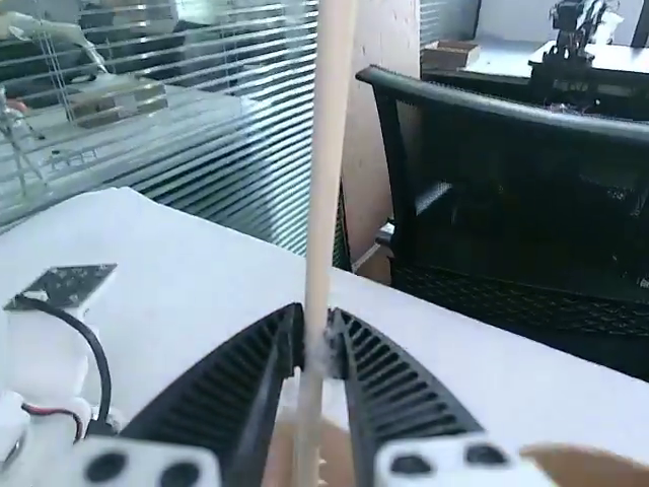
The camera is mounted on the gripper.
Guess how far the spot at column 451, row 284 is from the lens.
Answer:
65.0 cm
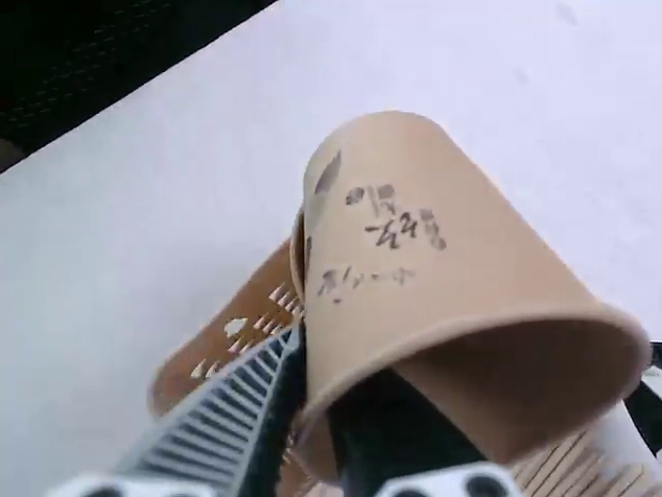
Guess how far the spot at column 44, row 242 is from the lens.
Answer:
34.5 cm
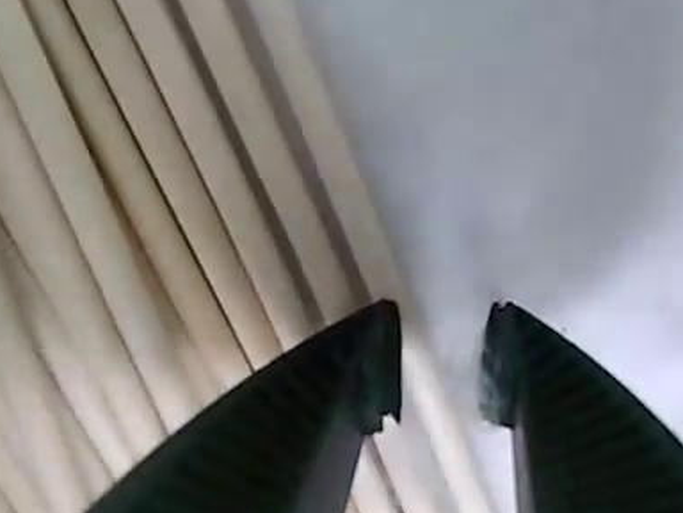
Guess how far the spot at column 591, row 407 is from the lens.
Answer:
10.3 cm
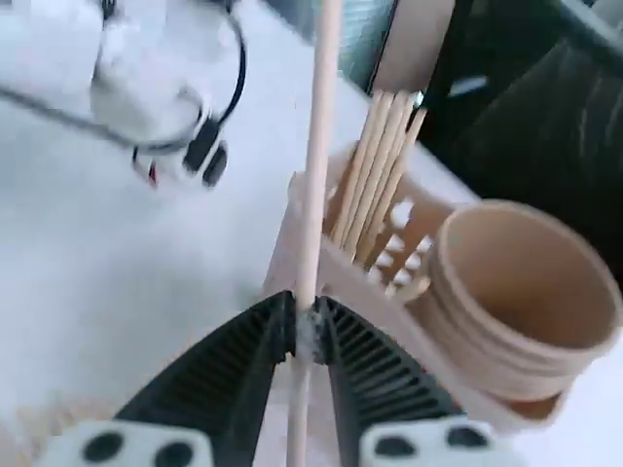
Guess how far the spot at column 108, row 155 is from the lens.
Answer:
44.1 cm
